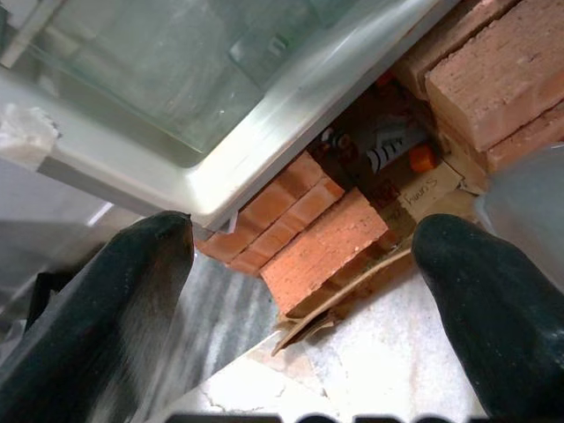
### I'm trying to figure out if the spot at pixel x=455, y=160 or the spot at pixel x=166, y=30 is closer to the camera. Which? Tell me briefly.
That's the spot at pixel x=166, y=30.

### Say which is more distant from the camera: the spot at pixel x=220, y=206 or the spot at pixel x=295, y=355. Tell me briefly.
It would be the spot at pixel x=295, y=355.

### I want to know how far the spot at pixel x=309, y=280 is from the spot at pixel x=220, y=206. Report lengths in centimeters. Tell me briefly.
That's roughly 18.4 cm.

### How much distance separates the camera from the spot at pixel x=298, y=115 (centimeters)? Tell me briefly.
40.7 cm or so.

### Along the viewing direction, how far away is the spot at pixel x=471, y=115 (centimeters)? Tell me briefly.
35.1 cm, roughly.

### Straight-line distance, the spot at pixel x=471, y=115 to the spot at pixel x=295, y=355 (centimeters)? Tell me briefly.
approx 42.7 cm

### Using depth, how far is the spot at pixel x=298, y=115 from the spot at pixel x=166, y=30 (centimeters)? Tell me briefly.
They're about 16.1 cm apart.

